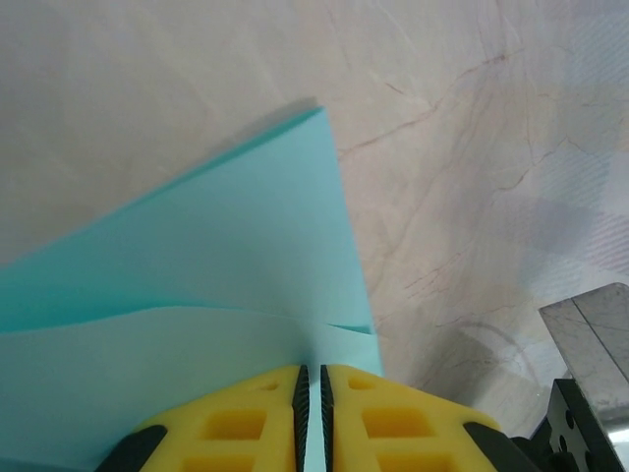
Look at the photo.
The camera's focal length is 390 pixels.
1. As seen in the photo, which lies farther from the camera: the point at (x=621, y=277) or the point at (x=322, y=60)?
the point at (x=621, y=277)
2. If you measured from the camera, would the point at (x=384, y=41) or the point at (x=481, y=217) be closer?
the point at (x=384, y=41)
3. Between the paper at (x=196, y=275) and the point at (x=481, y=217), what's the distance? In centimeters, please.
10.8 centimeters
